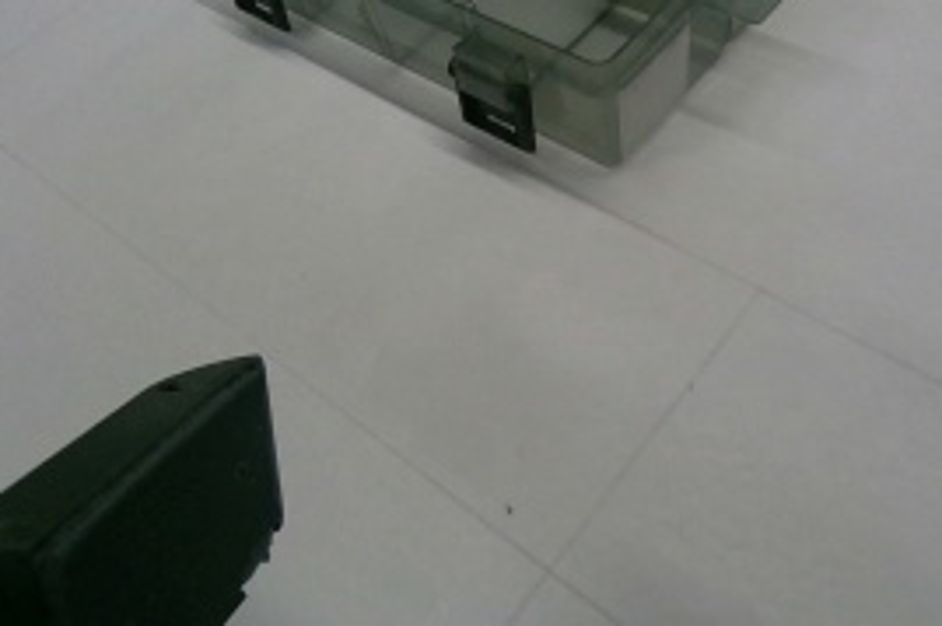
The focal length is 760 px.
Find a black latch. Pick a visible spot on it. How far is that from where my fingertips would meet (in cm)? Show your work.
Where the fingertips would meet: pixel (636, 389), depth ≈ 11.2 cm
Black latch: pixel (492, 75), depth ≈ 21.3 cm
Forward = object depth - fingertip depth = 21.3 - 11.2 = 10.1 cm
Right of the fingertips ≈ -3.2 cm
Down from the fingertips ≈ -8.2 cm
Total distance = sqrt(forward^2 + right^2 + down^2) = sqrt(10.1^2 + (-3.2)^2 + (-8.2)^2) = 13.4 cm
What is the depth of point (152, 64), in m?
0.288
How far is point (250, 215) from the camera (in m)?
0.244
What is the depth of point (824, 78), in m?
0.242
